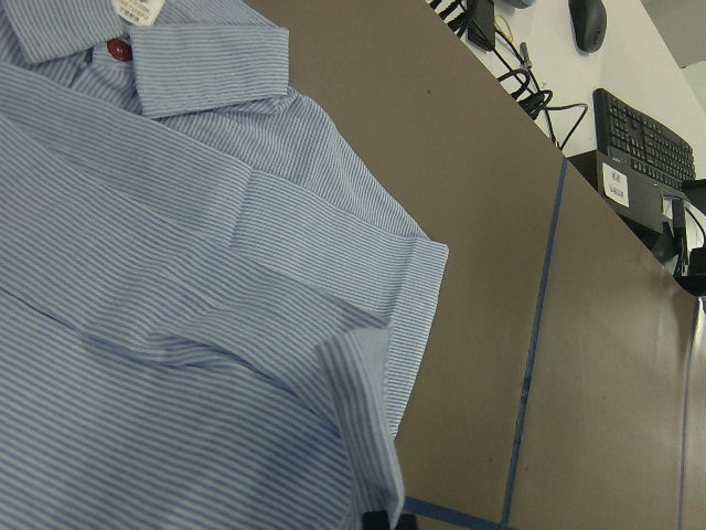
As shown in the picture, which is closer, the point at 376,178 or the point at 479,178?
the point at 376,178

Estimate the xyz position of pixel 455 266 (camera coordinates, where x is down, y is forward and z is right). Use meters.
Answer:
(-0.001, 0.440, 0.087)

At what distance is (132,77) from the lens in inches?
10.80

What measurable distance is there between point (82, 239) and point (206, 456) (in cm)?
12.7

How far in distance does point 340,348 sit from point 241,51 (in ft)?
0.712

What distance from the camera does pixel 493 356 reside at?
0.460m

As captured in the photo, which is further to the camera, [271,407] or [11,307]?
[271,407]

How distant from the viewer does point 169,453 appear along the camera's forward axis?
261 mm

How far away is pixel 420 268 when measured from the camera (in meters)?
0.398

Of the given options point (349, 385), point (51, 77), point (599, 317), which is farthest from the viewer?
point (599, 317)

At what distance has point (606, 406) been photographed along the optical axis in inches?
22.99

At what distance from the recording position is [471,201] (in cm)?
46.5

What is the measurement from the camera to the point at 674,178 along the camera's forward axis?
3.451 ft

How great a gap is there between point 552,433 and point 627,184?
45.6 centimetres

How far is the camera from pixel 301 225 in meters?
0.334

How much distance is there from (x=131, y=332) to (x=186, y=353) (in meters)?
0.031

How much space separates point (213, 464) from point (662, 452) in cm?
64.1

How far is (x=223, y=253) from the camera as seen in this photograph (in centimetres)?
29.7

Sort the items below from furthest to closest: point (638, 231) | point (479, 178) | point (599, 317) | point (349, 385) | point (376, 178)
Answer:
point (638, 231), point (599, 317), point (479, 178), point (376, 178), point (349, 385)

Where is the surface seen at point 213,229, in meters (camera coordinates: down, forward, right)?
(-0.022, 0.296, -0.081)

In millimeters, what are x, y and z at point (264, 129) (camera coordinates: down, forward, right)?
(-89, 330, -57)

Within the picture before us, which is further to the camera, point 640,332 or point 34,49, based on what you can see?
point 640,332

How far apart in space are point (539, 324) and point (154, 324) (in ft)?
1.255
